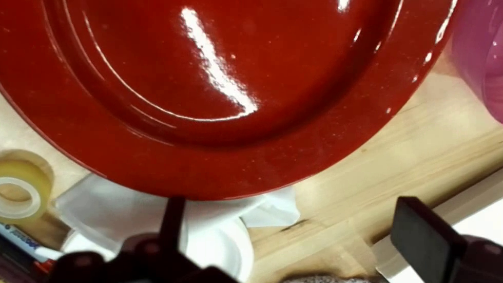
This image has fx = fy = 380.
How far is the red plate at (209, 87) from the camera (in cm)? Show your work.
Real span ≈ 23.3 cm
Edges: (1, 91), (413, 91)
Apparent span = 413 - 1 = 412 px
Distance from the camera = focal length × real span / apparent span = 380 × 23.3 / 412 = 21.5 cm
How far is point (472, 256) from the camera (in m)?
0.110
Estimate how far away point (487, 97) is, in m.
0.248
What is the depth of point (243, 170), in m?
0.255
